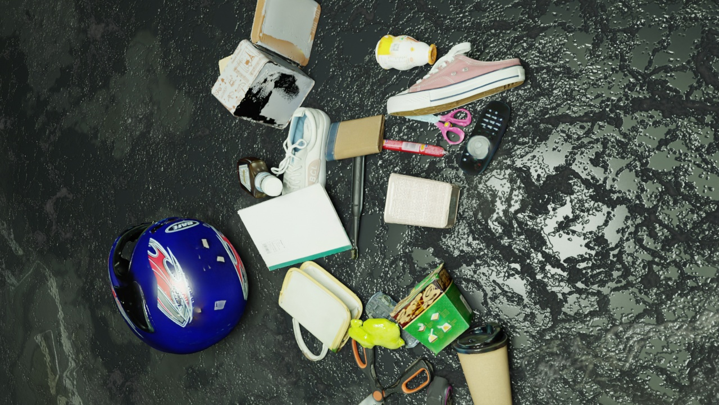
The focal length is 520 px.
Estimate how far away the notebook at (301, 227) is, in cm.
104.7
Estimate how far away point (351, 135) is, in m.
0.986
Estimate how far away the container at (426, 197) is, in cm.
92.2
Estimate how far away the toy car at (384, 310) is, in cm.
96.5
